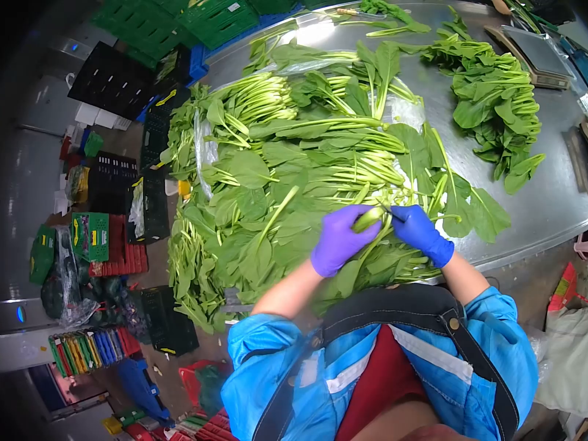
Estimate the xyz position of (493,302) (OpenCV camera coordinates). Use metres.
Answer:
(0.324, 0.129, 0.242)

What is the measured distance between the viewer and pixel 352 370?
182 millimetres

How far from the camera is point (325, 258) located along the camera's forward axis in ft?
1.13

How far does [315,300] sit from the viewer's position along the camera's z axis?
18.43 inches

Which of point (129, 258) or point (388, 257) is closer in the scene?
point (388, 257)

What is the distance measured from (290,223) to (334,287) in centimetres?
20.5

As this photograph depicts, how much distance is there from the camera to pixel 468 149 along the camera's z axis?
45.0 centimetres

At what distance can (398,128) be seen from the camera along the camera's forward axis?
51.3 cm

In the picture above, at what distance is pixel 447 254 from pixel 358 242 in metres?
0.17

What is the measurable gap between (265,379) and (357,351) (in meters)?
0.11

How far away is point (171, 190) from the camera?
1566 millimetres

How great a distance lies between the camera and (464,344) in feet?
0.56

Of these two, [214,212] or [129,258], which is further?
[129,258]

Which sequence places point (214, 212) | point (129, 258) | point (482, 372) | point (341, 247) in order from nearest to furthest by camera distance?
point (482, 372)
point (341, 247)
point (214, 212)
point (129, 258)

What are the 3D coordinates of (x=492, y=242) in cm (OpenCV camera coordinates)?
(49.8, 4.6, 40.8)

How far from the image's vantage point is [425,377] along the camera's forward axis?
0.484 feet

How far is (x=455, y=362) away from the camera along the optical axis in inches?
5.36

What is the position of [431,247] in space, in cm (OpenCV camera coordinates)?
(23.5, 4.3, 33.4)

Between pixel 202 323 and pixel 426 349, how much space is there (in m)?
1.03

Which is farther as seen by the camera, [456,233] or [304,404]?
[456,233]

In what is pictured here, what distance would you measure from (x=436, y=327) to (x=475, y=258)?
36.6 centimetres

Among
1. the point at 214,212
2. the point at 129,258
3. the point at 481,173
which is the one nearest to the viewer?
the point at 481,173

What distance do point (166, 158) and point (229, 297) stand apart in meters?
0.86
